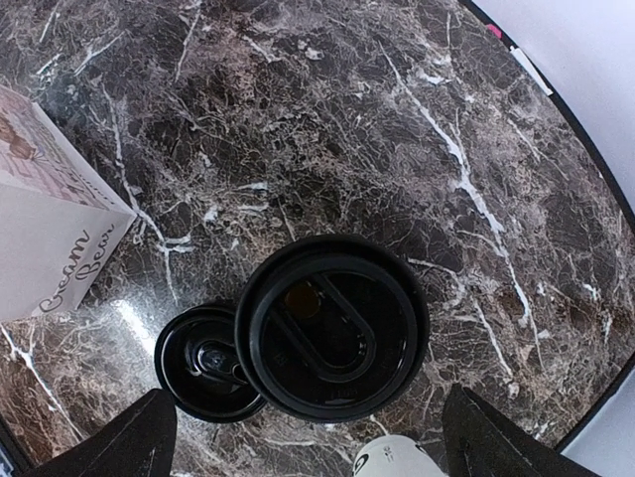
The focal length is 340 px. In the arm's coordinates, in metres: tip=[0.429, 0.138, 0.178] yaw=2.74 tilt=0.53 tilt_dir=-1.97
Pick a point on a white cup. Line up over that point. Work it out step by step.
White cup: pixel (393, 456)
Spot straight below the gripper: (310, 372)
Error right in the picture ≈ 0.059 m
Error up in the picture ≈ -0.096 m
Picture right, in the arm's axes = (cos(yaw), sin(yaw)) = (cos(2.74), sin(2.74)) = (-0.920, 0.391)
Picture up, in the arm's axes = (-sin(yaw), cos(yaw)) = (-0.391, -0.920)
Move = error right × picture right + error up × picture up = 0.059 × (-0.920, 0.391) + (-0.096) × (-0.391, -0.920) = (-0.017, 0.111) m
New position = tip + move = (0.429, 0.138) + (-0.017, 0.111) = (0.412, 0.249) m
Length of the move = √((-0.017)² + 0.111²) = 0.112 m
Lined up before moving (within 0.02 m)? 0.112 ≥ 0.02, so no
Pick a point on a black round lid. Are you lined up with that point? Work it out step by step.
Black round lid: pixel (196, 365)
Spot straight below the gripper: (310, 372)
Error right in the picture ≈ -0.085 m
Error up in the picture ≈ -0.030 m (measured in the arm's xy plane; from this camera angle, the point appears above the landing spot)
Picture right, in the arm's axes = (cos(yaw), sin(yaw)) = (cos(2.74), sin(2.74)) = (-0.920, 0.391)
Picture up, in the arm's axes = (-sin(yaw), cos(yaw)) = (-0.391, -0.920)
Move = error right × picture right + error up × picture up = -0.085 × (-0.920, 0.391) + (-0.030) × (-0.391, -0.920) = (0.090, -0.006) m
New position = tip + move = (0.429, 0.138) + (0.090, -0.006) = (0.519, 0.132) m
Length of the move = √(0.090² + (-0.006)²) = 0.090 m
Lined up (within 0.02 m)? 0.090 ≥ 0.02, so no
